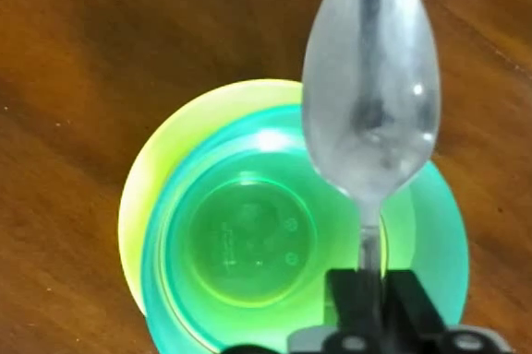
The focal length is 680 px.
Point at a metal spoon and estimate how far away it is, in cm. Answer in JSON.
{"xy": [371, 67], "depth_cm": 16.8}
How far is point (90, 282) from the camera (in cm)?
30.9
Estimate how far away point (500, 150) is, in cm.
32.7
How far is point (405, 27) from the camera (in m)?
0.17
